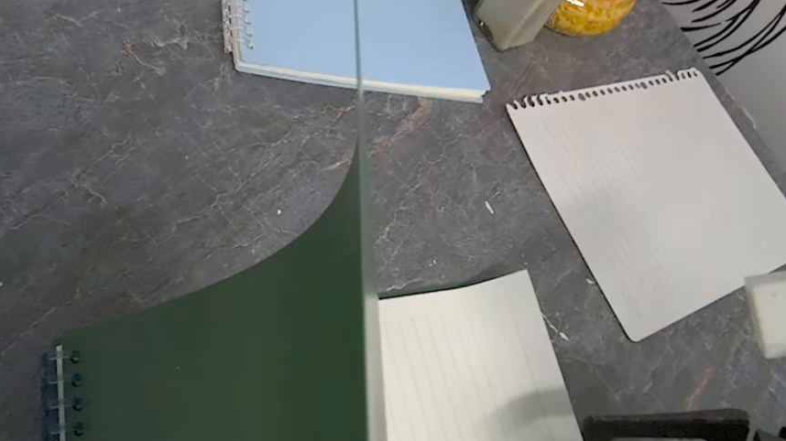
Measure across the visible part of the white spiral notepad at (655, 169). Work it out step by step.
Real span ≈ 18.2 cm
Edge pixels: (609, 84), (723, 296)
Span in pixels = √((723 − 609)² + (296 − 84)²) = 241 px
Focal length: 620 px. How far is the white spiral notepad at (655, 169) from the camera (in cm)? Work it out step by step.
Distance from the camera = focal length × real span / span in pixels = 620 × 18.2 / 241 = 46.8 cm
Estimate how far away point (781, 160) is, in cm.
62.7
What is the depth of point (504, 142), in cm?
44.7
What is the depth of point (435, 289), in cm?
36.5
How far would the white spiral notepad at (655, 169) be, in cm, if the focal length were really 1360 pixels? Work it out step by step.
Distance from the camera = focal length × real span / span in pixels = 1360 × 18.2 / 241 = 102.7 cm
